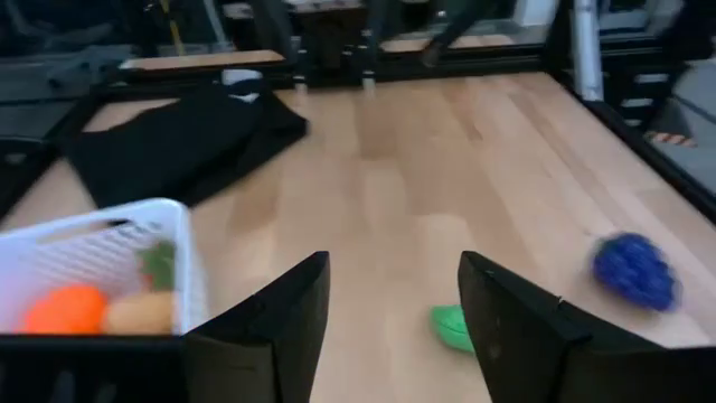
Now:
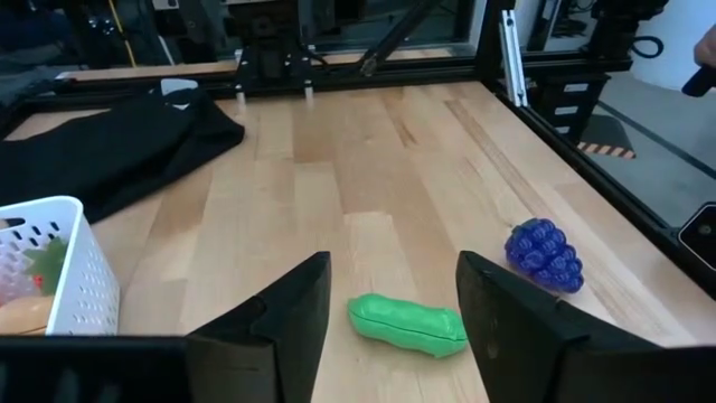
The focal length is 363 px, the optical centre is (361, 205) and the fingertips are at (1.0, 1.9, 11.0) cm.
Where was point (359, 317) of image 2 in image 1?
[446, 327]
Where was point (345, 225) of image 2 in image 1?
[418, 228]
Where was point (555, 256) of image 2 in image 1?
[648, 273]
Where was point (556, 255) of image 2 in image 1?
[649, 272]
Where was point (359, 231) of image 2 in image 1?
[433, 235]
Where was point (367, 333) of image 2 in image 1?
[456, 343]
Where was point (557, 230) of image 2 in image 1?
[650, 246]
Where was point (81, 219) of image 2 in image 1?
[185, 224]
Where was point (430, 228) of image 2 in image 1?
[506, 235]
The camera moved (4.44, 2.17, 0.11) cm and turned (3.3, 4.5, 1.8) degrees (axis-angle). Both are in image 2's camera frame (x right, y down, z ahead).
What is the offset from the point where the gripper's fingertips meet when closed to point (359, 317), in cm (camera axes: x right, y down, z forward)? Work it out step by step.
Match in image 1: (446, 327)
Lens distortion: small
With the camera's turn undone = (446, 327) rotated by (-3.3, -4.5, -1.8) degrees = (422, 346)
Disparity in x = 422 - 359 = 63 px
Pixels from centre = 422 - 361 = 61 px
Depth = (focal length * move right - pixels from centre * move ahead) / disparity = (363 * 4.44 - 61 * 0.11) / 63 = (1611.72 - 6.71) / 63 = 1605.01 / 63 = 25.5 cm
Right of the camera = (x - centre x) * depth / focal length = (359 - 361) * 25.5 / 363 = -0.1 cm
Down from the camera = (y - centre y) * depth / focal length = (317 - 205) * 25.5 / 363 = 7.9 cm
From the fingertips = (right, down, depth) - fingertips = (-0.1, 7.9, 25.5) - (1.0, 1.9, 11.0) = (-1.1, 6.0, 14.5) cm
Between the fingers? no
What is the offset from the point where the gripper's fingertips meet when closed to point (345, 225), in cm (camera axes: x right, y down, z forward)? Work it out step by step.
Match in image 1: (418, 228)
Lens distortion: small
With the camera's turn undone = (418, 228) rotated by (-3.3, -4.5, -1.8) degrees = (390, 247)
Disparity in x = 390 - 345 = 45 px
Pixels from centre = 390 - 361 = 29 px
Depth = (focal length * move right - pixels from centre * move ahead) / disparity = (363 * 4.44 - 29 * 0.11) / 45 = (1611.72 - 3.19) / 45 = 1608.53 / 45 = 35.7 cm
Right of the camera = (x - centre x) * depth / focal length = (345 - 361) * 35.7 / 363 = -1.6 cm
Down from the camera = (y - centre y) * depth / focal length = (225 - 205) * 35.7 / 363 = 2.0 cm
From the fingertips = (right, down, depth) - fingertips = (-1.6, 2.0, 35.7) - (1.0, 1.9, 11.0) = (-2.6, 0.1, 24.7) cm
Between the fingers? no
